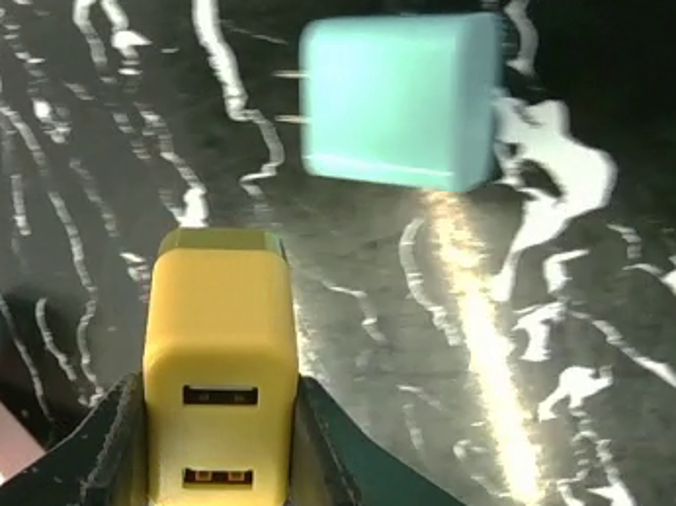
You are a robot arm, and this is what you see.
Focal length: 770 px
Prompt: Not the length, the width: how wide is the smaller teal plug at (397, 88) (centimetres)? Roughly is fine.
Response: 5 centimetres

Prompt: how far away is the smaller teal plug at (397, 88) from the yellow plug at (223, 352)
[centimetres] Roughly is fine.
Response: 9 centimetres

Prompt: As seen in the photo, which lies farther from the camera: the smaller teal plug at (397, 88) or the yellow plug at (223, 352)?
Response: the smaller teal plug

